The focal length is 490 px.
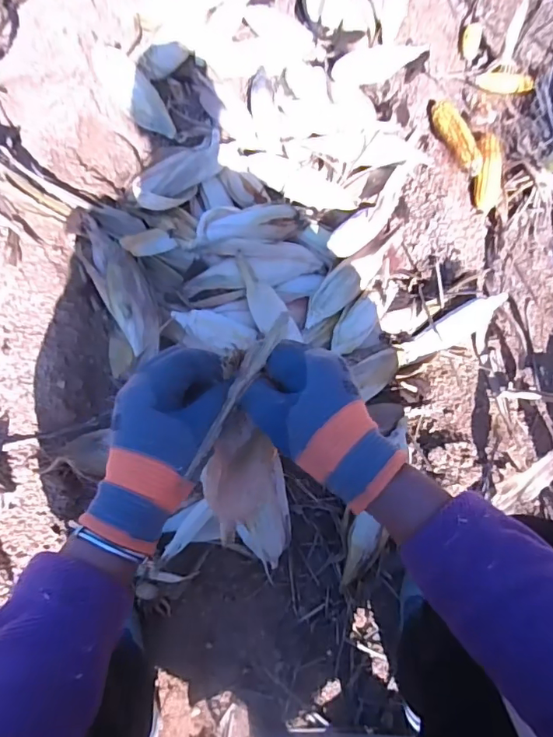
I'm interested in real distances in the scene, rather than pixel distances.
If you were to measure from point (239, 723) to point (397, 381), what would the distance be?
567 mm

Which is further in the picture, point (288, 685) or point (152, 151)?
point (152, 151)

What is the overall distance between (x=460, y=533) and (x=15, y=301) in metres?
0.803

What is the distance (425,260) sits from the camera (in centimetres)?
89.9

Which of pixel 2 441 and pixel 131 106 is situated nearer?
pixel 2 441

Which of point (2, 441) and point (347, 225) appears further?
point (347, 225)

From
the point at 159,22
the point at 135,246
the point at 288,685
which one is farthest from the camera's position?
the point at 159,22

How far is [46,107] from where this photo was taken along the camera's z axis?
0.976 metres

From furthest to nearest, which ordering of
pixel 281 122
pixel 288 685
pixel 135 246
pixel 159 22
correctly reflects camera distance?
pixel 159 22 > pixel 281 122 > pixel 135 246 > pixel 288 685

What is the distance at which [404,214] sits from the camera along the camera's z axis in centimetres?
92.9

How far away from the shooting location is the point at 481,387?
81.0cm

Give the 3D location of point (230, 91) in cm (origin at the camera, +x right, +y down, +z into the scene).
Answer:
(-9.5, -58.5, 107.0)

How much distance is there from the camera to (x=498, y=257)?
0.907 m

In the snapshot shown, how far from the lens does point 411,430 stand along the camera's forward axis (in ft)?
2.663

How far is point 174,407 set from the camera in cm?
32.3

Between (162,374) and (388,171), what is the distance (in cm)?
77.7

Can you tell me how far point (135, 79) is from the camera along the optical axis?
104.2 cm

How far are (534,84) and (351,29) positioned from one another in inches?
15.86

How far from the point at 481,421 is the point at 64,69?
101.5 cm

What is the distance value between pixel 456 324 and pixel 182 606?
0.632 m

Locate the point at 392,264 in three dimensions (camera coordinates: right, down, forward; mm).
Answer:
(203, -181, 857)

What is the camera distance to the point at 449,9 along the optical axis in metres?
1.146

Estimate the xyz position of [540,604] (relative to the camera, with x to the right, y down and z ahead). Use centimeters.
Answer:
(15.0, 13.4, 26.6)
